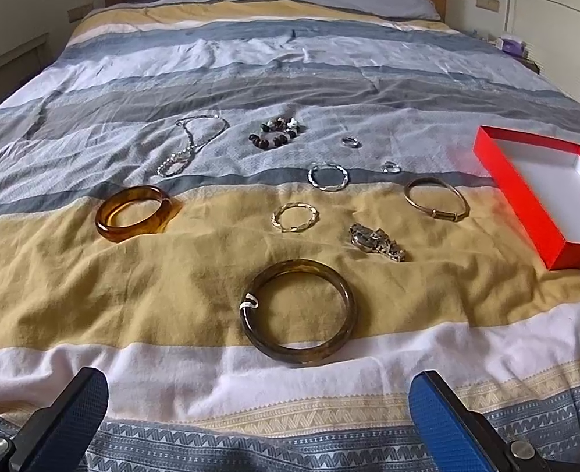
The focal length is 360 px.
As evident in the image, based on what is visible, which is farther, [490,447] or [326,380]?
[326,380]

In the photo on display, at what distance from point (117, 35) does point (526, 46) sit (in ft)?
7.01

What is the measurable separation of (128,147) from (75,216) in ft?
0.45

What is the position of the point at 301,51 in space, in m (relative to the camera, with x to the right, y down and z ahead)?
(0.035, -0.440, 0.777)

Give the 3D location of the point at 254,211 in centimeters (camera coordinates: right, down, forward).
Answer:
(-3.2, -2.2, 32.2)

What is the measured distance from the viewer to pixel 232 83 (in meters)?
0.59

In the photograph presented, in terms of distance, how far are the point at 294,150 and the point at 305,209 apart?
0.11 metres

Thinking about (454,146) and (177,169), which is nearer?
(177,169)

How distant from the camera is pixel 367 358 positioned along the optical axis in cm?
20.4

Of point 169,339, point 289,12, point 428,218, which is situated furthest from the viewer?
point 289,12

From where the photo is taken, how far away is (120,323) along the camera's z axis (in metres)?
0.23

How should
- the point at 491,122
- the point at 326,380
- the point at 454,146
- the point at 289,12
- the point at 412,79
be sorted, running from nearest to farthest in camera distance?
the point at 326,380
the point at 454,146
the point at 491,122
the point at 412,79
the point at 289,12

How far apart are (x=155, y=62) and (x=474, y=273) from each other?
83.0cm

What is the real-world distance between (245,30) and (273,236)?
3.367 ft

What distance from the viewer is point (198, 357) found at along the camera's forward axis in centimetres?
21.3

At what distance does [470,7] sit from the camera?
164.3 centimetres

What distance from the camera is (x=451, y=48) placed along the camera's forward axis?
99.0cm

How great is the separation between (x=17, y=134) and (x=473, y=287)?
2.355ft

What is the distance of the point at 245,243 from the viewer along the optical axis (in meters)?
0.27

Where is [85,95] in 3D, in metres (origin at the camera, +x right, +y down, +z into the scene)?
(-0.412, -0.302, 0.613)

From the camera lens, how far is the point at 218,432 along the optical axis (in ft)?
0.55

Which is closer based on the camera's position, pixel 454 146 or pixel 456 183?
pixel 456 183

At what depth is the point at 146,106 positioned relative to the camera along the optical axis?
1.711 ft
